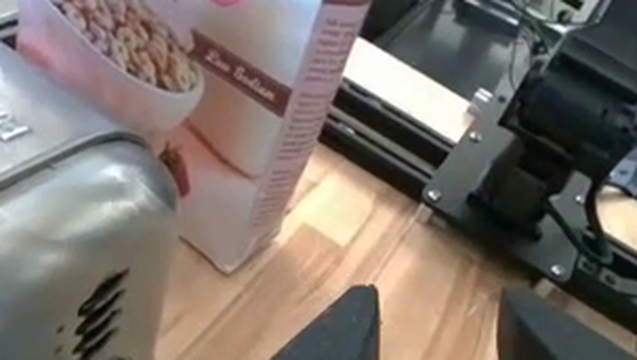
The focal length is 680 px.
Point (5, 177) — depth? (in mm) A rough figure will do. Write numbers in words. one hundred eighty-eight millimetres
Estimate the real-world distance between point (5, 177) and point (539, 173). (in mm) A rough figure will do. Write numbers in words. three hundred eighty-four millimetres
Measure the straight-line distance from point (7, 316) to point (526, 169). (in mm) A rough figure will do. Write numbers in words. three hundred eighty-eight millimetres
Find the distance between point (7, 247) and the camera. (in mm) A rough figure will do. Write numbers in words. one hundred eighty-one millimetres
